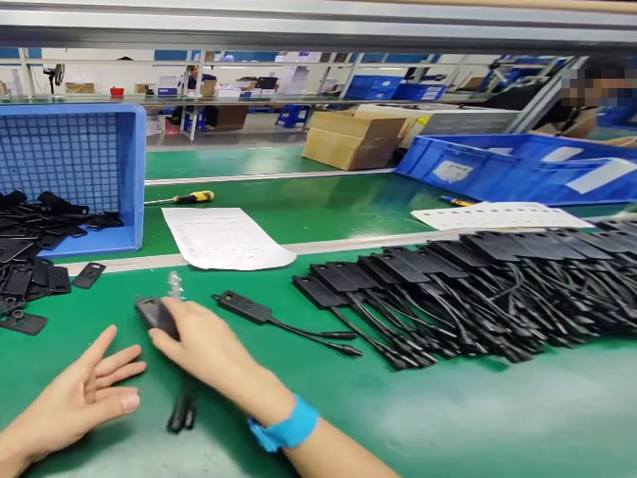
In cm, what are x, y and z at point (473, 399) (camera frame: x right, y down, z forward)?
(14.5, 23.9, 54.1)

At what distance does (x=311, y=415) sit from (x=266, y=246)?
387 millimetres

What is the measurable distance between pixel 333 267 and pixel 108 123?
1.752ft

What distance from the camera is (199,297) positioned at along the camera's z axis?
0.480 m

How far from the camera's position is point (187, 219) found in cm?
69.7

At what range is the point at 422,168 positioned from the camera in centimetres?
137.3

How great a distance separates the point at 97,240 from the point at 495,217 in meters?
1.005

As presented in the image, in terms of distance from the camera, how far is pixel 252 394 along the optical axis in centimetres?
30.9

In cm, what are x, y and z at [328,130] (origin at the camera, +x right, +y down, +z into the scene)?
(5.7, -51.9, 127.4)

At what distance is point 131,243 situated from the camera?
515 mm

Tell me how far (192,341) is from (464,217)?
91.0 cm

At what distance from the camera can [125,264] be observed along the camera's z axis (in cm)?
47.0

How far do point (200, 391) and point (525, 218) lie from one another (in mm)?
1009

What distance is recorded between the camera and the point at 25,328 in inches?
11.86

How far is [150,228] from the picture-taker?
2.005 ft

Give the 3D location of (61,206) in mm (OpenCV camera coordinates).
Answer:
(-488, -77, 496)

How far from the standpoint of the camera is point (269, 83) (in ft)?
16.602
